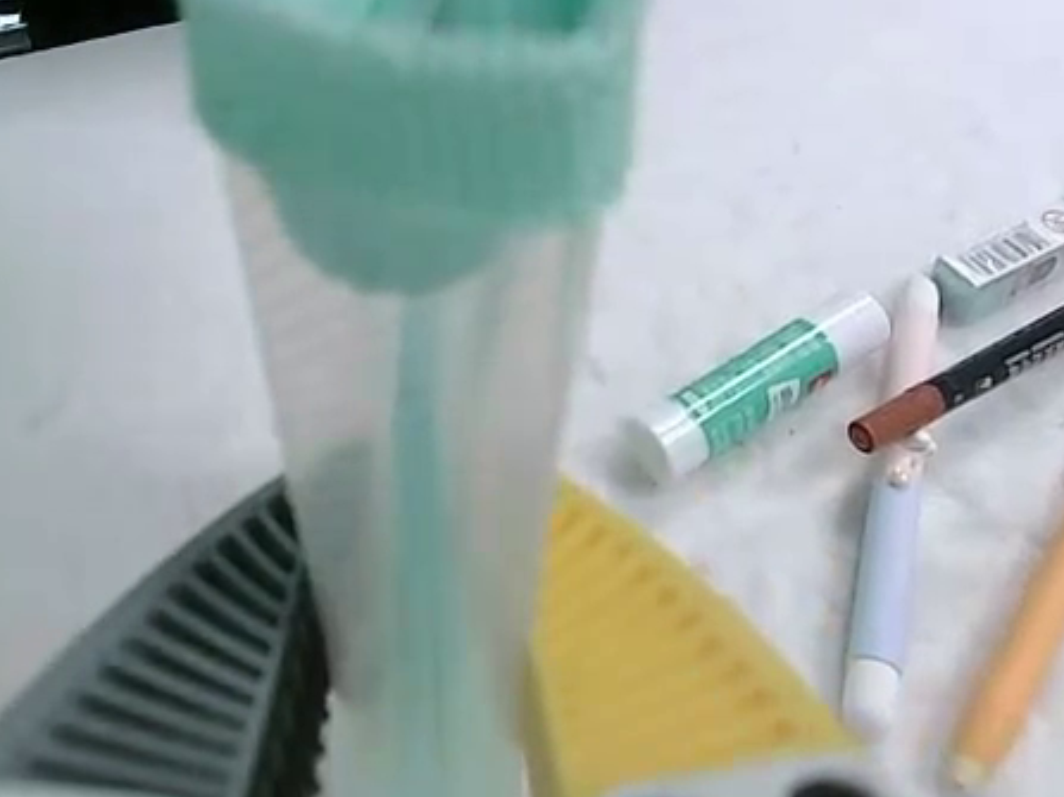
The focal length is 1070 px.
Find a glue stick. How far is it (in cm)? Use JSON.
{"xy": [708, 419], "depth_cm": 28.4}
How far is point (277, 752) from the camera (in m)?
0.086
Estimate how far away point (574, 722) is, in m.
0.093
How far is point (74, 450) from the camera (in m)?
0.305
